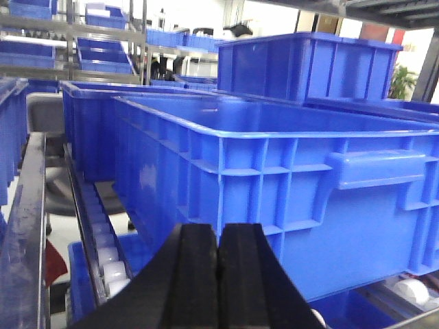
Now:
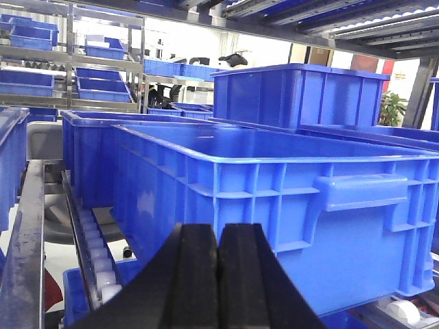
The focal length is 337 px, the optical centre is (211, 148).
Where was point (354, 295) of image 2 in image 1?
[362, 273]
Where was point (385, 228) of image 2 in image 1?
[398, 207]
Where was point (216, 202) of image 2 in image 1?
[221, 180]
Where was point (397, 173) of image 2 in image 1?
[414, 148]
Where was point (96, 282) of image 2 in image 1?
[98, 257]
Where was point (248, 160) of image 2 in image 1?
[256, 135]
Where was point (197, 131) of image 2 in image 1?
[201, 103]
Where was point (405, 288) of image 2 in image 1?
[414, 268]
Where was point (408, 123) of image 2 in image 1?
[418, 96]
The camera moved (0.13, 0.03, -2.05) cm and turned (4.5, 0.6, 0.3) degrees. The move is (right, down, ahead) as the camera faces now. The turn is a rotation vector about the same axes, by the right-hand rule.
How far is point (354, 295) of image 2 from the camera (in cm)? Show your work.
Match in image 1: (362, 273)
Lens distortion: small
Without the rotation = (362, 273) rotated by (-4.5, -0.6, -0.3) degrees = (363, 303)
Parallax in x = 363 - 354 = 9 px, too small to triangulate
Estimated depth ≈ 36.5 cm
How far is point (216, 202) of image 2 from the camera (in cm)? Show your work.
Match in image 1: (221, 180)
Lens distortion: small
Without the rotation = (221, 180) rotated by (-4.5, -0.6, -0.3) degrees = (218, 207)
Parallax in y = 207 - 202 = 5 px, too small to triangulate
Estimated depth ≈ 27.3 cm
